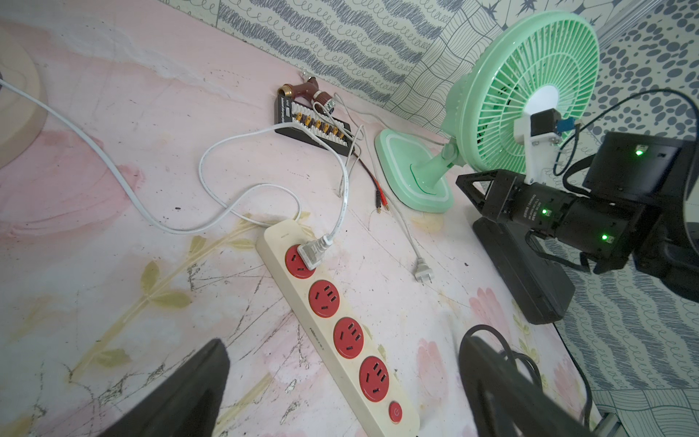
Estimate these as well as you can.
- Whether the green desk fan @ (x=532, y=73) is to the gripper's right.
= yes
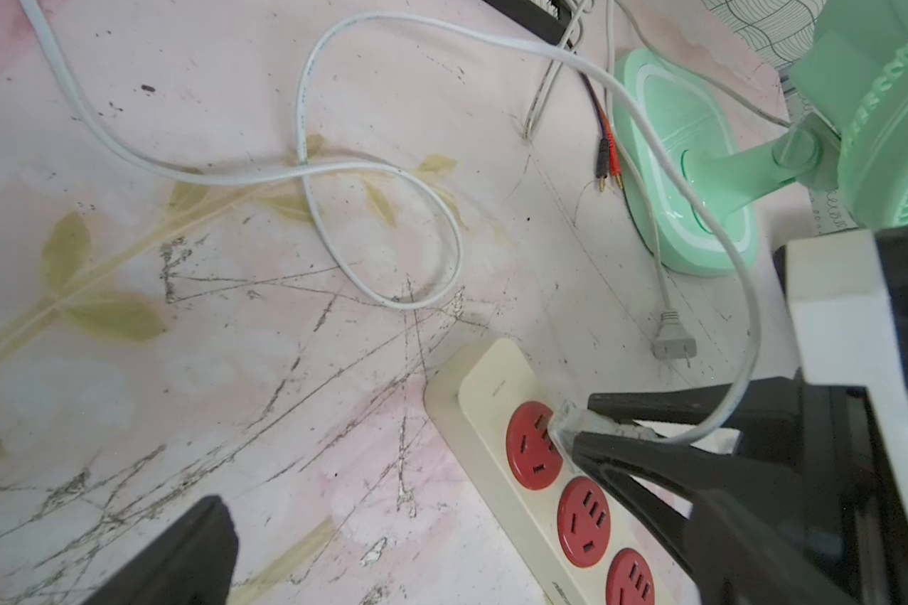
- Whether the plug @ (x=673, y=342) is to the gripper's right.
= yes
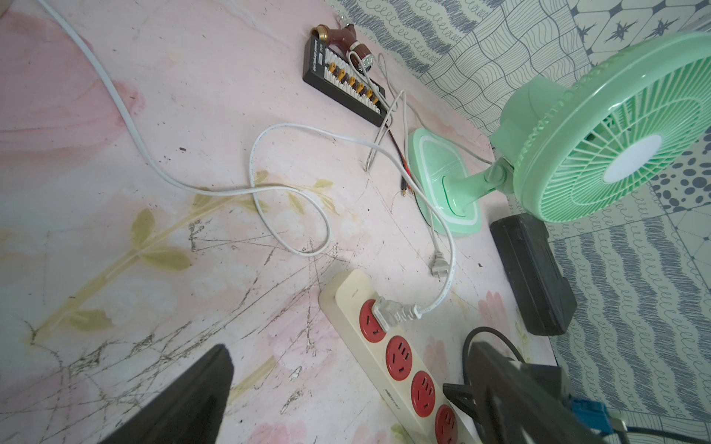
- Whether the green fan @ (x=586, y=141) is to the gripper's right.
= yes
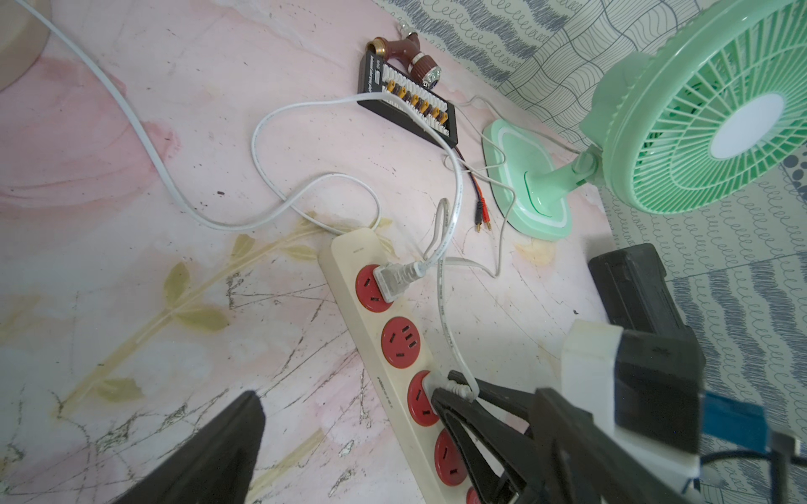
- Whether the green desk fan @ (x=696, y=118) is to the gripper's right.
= yes
